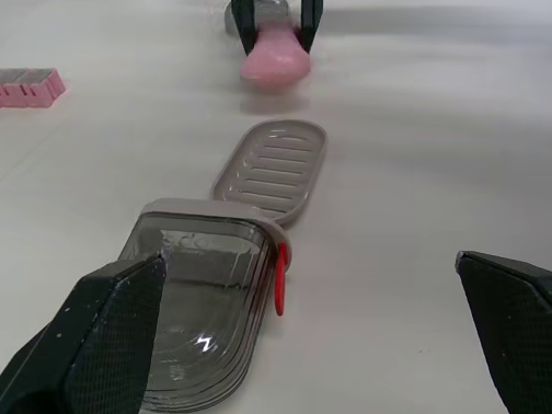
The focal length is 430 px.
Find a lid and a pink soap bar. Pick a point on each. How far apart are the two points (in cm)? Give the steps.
Lid: pixel (271, 171), depth ≈ 27.9 cm
Pink soap bar: pixel (278, 64), depth ≈ 31.5 cm
Difference in the image plane ≈ 8.5 cm
Depth difference = 31.5 − 27.9 = 3.6 cm
Distance = √(difference in the image plane² + depth difference²) = √(8.5² + 3.6²) = 9.2 cm
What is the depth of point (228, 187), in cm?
26.7
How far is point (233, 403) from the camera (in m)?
0.18
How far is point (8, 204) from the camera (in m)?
0.28
